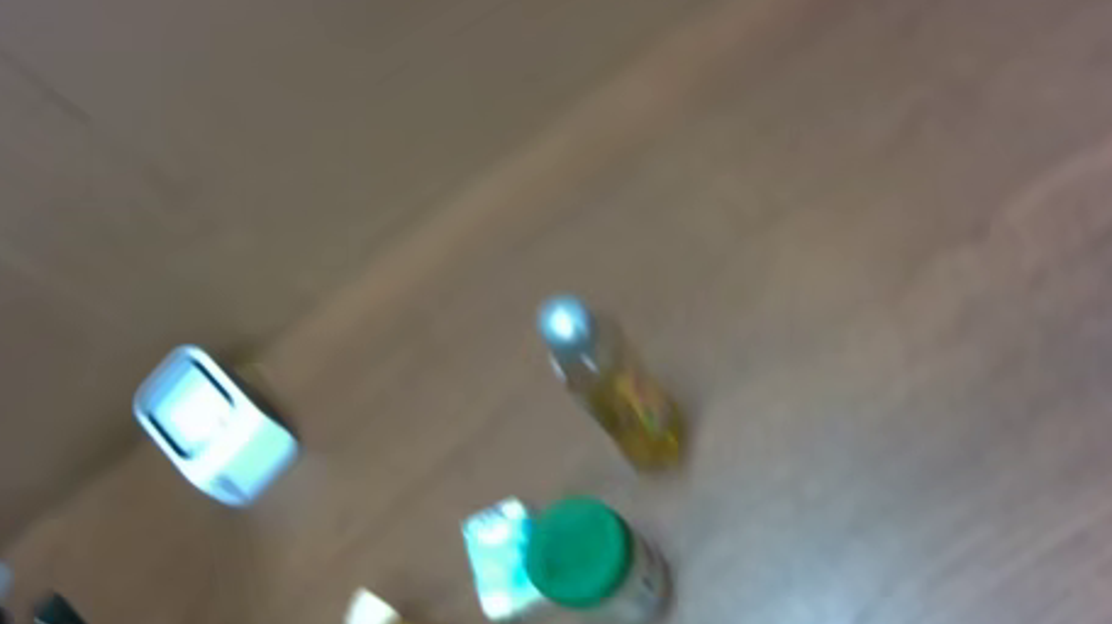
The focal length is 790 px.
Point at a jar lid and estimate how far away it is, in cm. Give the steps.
Pixel: (579, 537)
Edges: (579, 498), (579, 608)
Apparent size = 608 - 498 = 110 px
Real size: about 6.6 cm
Depth = focal length * real size / apparent size = 790 * 6.6 / 110 = 47.4 cm
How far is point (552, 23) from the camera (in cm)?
70.6
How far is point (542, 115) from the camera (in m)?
0.770
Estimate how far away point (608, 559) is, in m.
0.462
